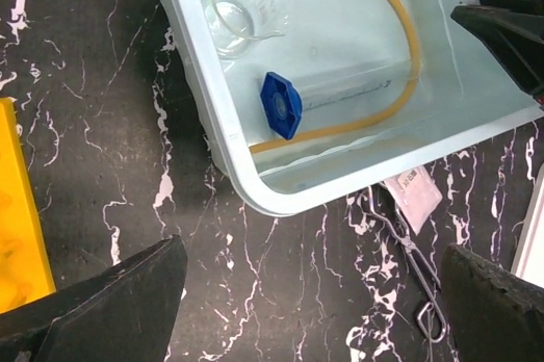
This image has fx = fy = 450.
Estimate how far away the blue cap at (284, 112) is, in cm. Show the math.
Real size ≈ 5.5 cm
Opposite edges: (273, 72), (292, 137)
Apparent size = √((292 − 273)² + (137 − 72)²) = 68 px
Depth = focal length × real size ÷ apparent size = 450 × 5.5 ÷ 68 = 36.4 cm
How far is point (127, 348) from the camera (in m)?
0.105
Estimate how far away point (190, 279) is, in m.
0.377
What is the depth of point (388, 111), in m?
0.450
